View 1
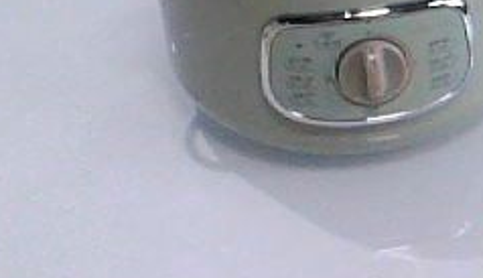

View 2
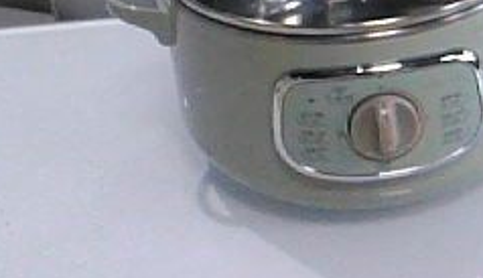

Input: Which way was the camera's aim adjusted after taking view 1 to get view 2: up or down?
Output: Up.
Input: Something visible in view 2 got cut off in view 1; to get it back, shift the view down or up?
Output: Up.
